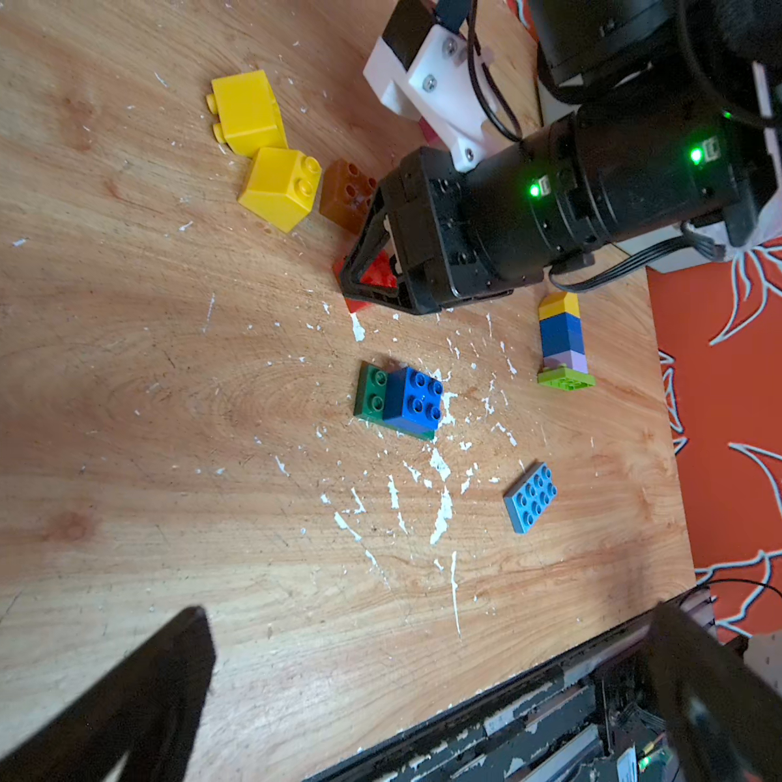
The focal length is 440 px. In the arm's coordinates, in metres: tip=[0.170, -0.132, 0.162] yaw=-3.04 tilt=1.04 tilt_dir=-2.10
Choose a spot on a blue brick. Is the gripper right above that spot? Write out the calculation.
Blue brick: at (412, 395)
Going straight down, the gripper lands at: (188, 574)
Error right in the picture ≈ 0.117 m
Error up in the picture ≈ 0.096 m
Picture right, in the arm's axes = (cos(yaw), sin(yaw)) = (cos(-3.04), sin(-3.04)) = (-0.995, -0.101)
Picture up, in the arm's axes = (-sin(yaw), cos(yaw)) = (0.101, -0.995)
Move = error right × picture right + error up × picture up = 0.117 × (-0.995, -0.101) + 0.096 × (0.101, -0.995) = (-0.107, -0.107) m
New position = tip + move = (0.170, -0.132) + (-0.107, -0.107) = (0.063, -0.239) m
Length of the move = √((-0.107)² + (-0.107)²) = 0.151 m
Lined up (within 0.02 m)? 0.151 ≥ 0.02, so no
